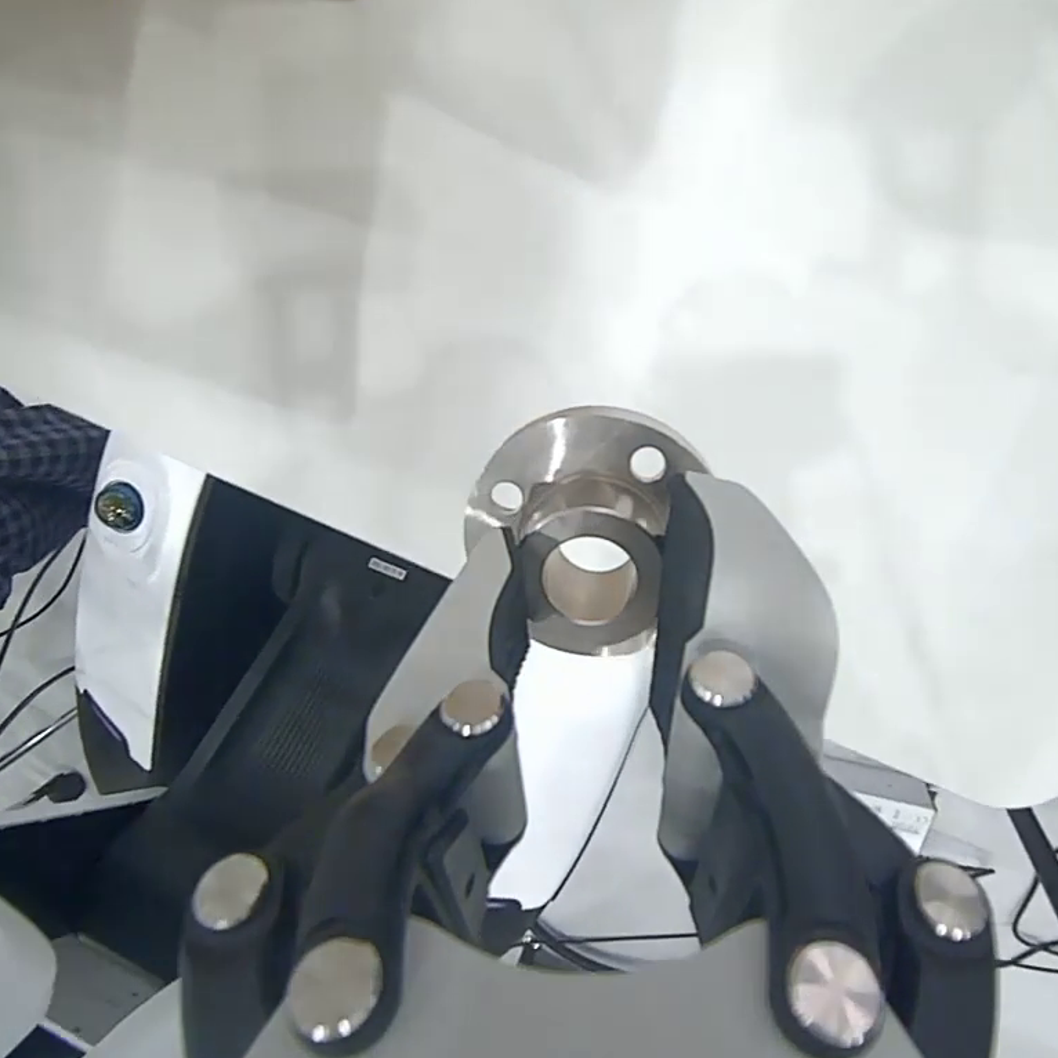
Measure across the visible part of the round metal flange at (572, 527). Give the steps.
True span ≈ 4.8 cm
Opposite edges: (535, 639), (612, 409)
Span in pixels = sqrt((612 - 535)^2 + (639 - 409)^2) = 243 px
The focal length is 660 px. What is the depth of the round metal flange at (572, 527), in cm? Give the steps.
Distance from the camera = focal length * true span / span in pixels = 660 * 4.8 / 243 = 13.0 cm
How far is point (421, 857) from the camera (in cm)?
7.4
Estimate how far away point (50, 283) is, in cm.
27.7
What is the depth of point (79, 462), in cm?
75.6
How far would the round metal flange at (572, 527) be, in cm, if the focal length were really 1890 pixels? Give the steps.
Distance from the camera = focal length * true span / span in pixels = 1890 * 4.8 / 243 = 37.3 cm
